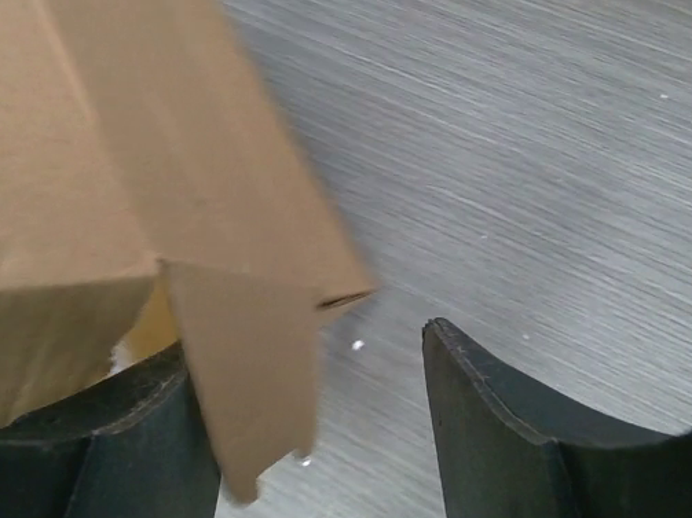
Q: Could you check if the point at (542, 44) is closer to the camera than 6 inches?
A: No
Q: What is the distance between the camera and the point at (325, 139) in inches? Leave out the unit.
A: 11.5
Q: Looking at this photo, what's the depth of the point at (427, 451) in inches? Leave out the unit.
A: 10.0
Q: Report the depth value at the point at (606, 341). (Unit: inches) Leave out the unit.
A: 10.1
Q: If I'm looking through this camera, how far away is the point at (601, 65) in inches? Leave out the unit.
A: 11.2
Q: Guess how far the point at (676, 301) is from the lens. (Unit: inches) Leave out the unit.
A: 10.1
